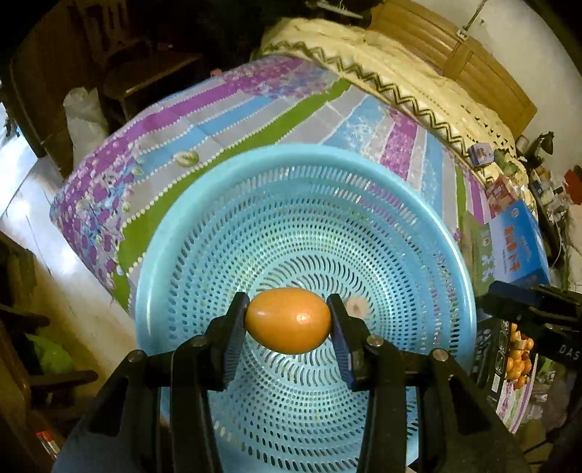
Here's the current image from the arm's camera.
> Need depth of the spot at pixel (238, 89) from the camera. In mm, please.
The spot at pixel (238, 89) sits about 434 mm away.
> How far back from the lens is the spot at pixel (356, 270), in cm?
Roughly 30.6 cm from the viewpoint.
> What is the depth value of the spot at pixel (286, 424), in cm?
Close to 17.8 cm.
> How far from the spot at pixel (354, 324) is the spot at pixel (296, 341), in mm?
Approximately 26 mm.
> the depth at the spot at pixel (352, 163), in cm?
About 24.8 cm.
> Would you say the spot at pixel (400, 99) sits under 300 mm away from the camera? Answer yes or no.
No
